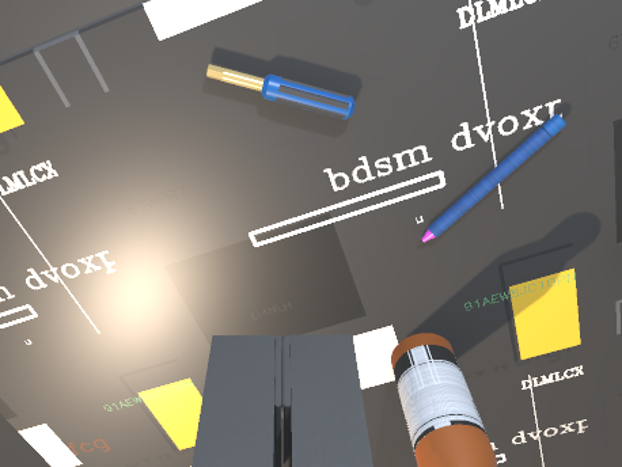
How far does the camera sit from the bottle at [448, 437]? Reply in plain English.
It's roughly 38.0 centimeters from the lens.
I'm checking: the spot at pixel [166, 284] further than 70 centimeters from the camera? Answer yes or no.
no
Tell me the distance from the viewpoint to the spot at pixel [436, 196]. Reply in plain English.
Looks like 40.5 centimeters.
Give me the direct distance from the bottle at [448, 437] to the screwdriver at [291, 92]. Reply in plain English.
25.8 centimeters or so.
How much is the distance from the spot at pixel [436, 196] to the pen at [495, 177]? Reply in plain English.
I'd say 4.2 centimeters.
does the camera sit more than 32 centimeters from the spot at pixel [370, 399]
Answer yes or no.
yes
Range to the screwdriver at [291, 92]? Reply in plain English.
Close to 34.3 centimeters.
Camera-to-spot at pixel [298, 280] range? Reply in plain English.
Roughly 43.6 centimeters.
